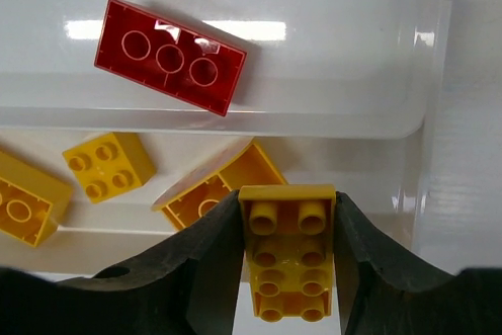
To bring the yellow brick @ (111, 164) into line with the stationary gripper, toward which side of the picture should it be moved?
right

If someone dragged the yellow brick @ (111, 164) to the yellow lego @ (287, 219), would that drag bring the object closer to the camera or farther from it?
closer

Picture-wise, does getting the yellow brick @ (111, 164) to the yellow lego @ (287, 219) require moving it down or up?
down

Please say whether the yellow lego @ (287, 219) appears left or right of the yellow brick @ (111, 164) in the photo.
right

